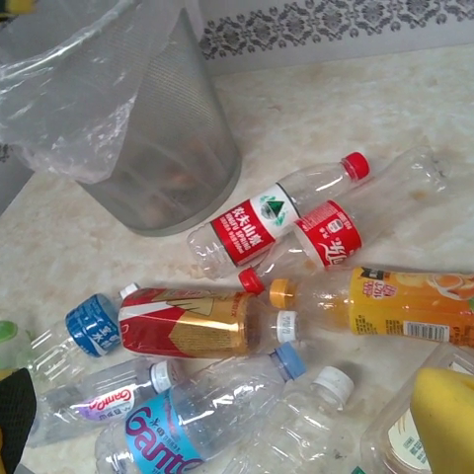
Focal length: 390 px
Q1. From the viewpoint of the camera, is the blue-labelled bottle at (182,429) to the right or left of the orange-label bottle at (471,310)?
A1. left

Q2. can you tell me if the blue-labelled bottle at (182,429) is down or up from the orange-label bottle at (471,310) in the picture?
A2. down

